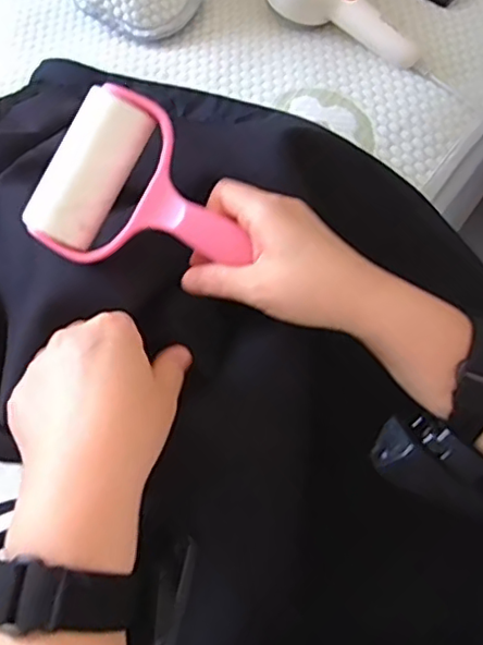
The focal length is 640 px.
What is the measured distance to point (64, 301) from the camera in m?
0.417

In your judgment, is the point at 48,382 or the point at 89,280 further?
the point at 89,280

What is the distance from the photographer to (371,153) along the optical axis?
0.564 meters

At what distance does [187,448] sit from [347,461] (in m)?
0.104

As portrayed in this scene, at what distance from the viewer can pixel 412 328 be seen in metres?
0.369

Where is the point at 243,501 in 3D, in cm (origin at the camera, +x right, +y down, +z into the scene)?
(0.0, 10.8, 41.7)

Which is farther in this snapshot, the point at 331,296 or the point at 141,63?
the point at 141,63

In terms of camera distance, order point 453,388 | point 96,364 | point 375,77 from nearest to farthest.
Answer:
point 96,364 < point 453,388 < point 375,77

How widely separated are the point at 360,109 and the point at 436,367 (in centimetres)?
30.7

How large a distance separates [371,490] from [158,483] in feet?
0.450

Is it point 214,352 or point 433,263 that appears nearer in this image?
point 214,352

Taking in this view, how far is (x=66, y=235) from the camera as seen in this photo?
0.406 metres

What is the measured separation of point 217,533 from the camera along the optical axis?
1.342ft

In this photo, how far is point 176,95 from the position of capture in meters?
0.589

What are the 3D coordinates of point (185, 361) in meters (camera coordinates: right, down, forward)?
(-0.034, 0.022, 0.396)

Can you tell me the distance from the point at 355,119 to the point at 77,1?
31.3cm

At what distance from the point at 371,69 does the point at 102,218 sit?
33.5cm

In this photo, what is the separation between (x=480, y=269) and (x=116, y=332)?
336mm

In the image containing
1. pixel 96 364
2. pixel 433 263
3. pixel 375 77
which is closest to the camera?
pixel 96 364

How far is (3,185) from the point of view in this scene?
0.520 metres

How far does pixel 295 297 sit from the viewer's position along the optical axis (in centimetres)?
37.7

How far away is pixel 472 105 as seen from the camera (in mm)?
583

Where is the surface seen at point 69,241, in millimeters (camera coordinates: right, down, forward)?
(-112, -53, 407)
